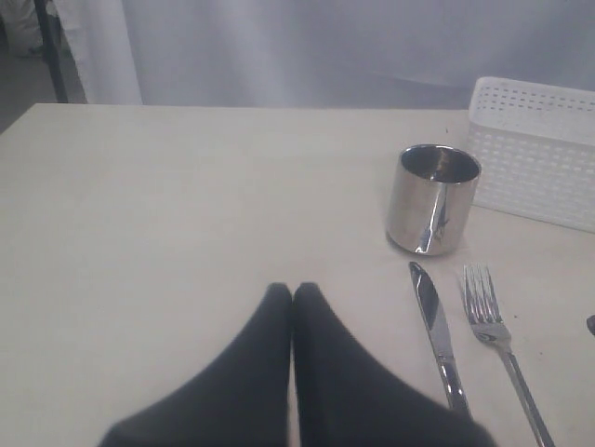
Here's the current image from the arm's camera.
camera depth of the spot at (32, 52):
274 cm.
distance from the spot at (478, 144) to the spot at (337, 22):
41 cm.
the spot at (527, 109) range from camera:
53 cm.
